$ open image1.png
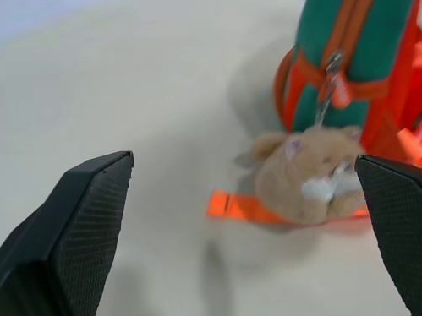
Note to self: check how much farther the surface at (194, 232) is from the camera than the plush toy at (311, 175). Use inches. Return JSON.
{"result_in": 1.5}

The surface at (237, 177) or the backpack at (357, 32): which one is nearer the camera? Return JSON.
{"result": "backpack at (357, 32)"}

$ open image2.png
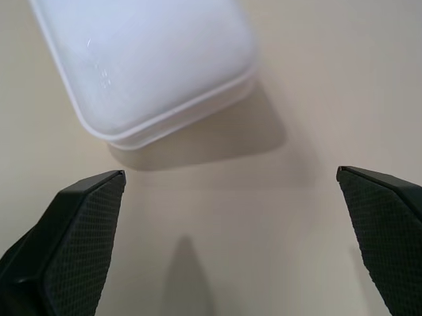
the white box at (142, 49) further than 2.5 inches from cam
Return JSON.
{"result": true}

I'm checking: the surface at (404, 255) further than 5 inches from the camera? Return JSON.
{"result": false}

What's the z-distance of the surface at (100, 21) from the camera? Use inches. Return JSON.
{"result_in": 4.6}

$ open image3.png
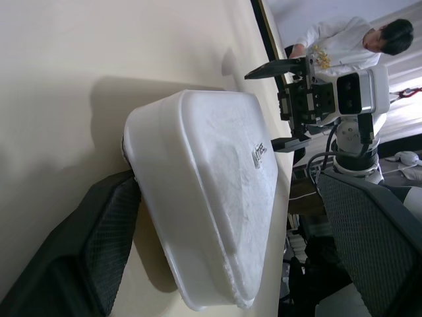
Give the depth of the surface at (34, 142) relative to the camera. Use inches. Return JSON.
{"result_in": 2.9}

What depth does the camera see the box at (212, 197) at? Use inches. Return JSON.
{"result_in": 3.3}

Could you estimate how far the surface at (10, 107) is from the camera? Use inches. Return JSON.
{"result_in": 2.7}

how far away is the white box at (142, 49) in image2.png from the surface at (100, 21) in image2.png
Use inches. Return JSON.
{"result_in": 0.8}

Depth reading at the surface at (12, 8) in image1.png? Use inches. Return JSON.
{"result_in": 20.8}

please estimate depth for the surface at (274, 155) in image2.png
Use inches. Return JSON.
{"result_in": 6.1}

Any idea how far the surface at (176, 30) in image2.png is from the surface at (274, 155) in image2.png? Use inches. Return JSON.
{"result_in": 3.0}

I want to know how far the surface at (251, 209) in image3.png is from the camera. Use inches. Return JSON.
{"result_in": 4.5}

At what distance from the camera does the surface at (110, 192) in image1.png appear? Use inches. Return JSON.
{"result_in": 3.4}

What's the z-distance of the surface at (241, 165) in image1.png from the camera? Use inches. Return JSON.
{"result_in": 10.8}

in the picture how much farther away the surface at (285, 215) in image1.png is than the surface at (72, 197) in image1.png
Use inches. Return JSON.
{"result_in": 5.7}

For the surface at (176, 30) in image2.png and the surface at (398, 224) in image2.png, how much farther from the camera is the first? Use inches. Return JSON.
{"result_in": 1.7}

